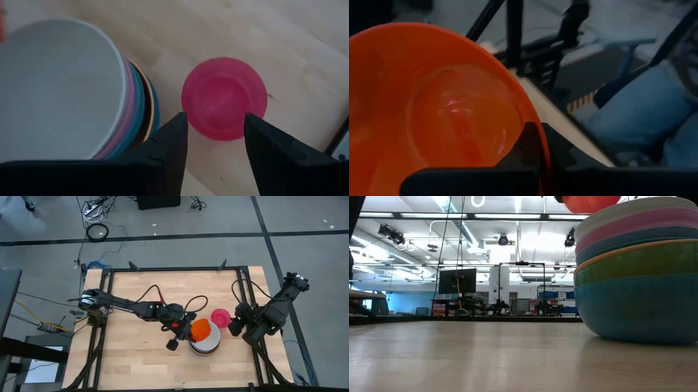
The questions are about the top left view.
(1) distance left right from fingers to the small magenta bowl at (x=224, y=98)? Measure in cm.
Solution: 3.4 centimeters to the right.
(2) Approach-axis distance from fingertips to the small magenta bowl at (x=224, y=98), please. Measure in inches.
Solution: 7.5 inches.
